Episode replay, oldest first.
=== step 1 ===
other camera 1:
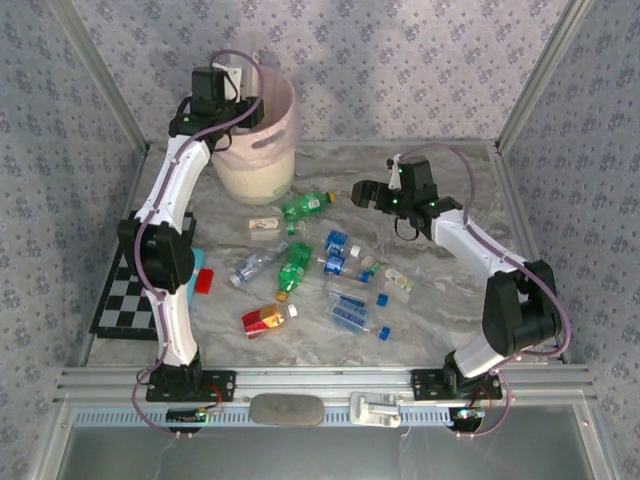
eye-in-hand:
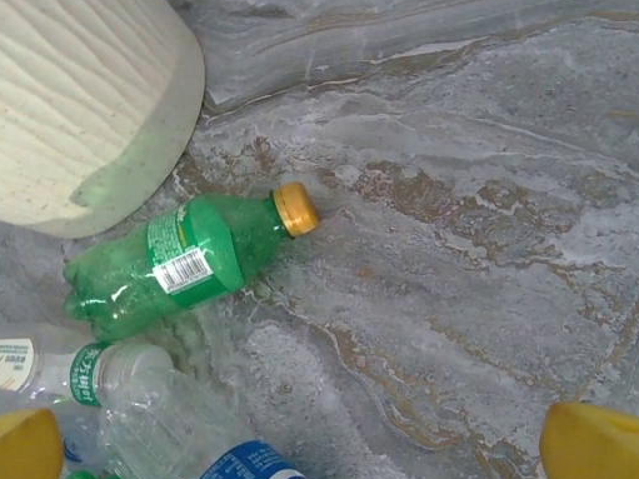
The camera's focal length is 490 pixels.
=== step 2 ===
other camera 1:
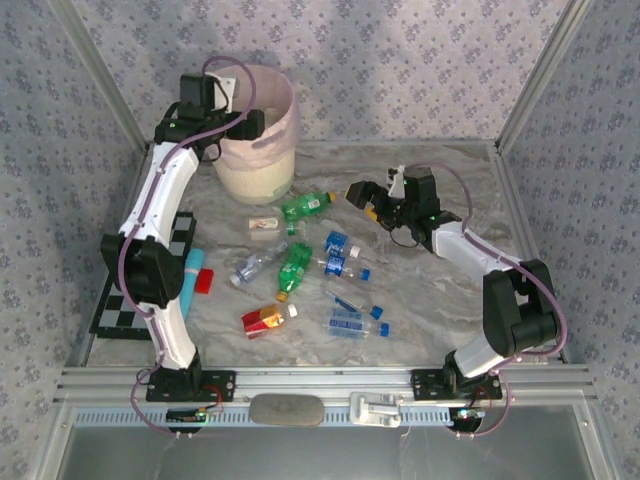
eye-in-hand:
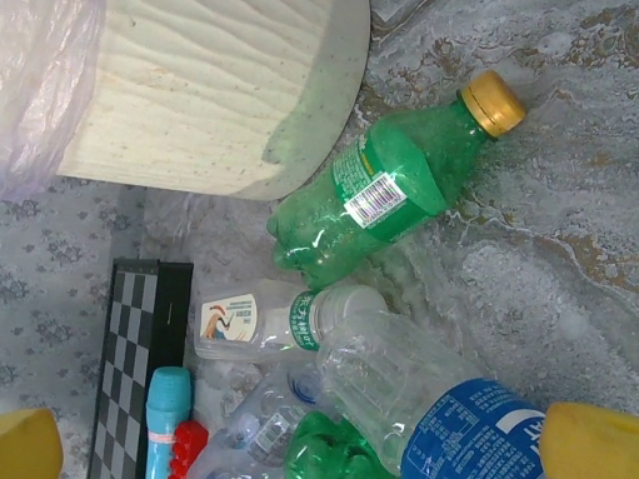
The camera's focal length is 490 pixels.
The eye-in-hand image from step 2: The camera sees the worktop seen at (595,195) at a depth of 219 mm.
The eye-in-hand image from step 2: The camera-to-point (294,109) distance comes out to 332 mm.
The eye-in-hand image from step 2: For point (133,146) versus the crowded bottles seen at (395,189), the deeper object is point (133,146).
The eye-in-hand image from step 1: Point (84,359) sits 285 mm from the camera.
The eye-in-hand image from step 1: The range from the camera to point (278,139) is 338 mm.
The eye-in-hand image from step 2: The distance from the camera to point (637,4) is 217 mm.
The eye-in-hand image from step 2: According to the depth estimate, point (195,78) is 285 mm from the camera.
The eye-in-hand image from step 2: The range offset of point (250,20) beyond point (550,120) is 50 mm.
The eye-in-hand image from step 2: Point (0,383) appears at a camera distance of 626 mm.
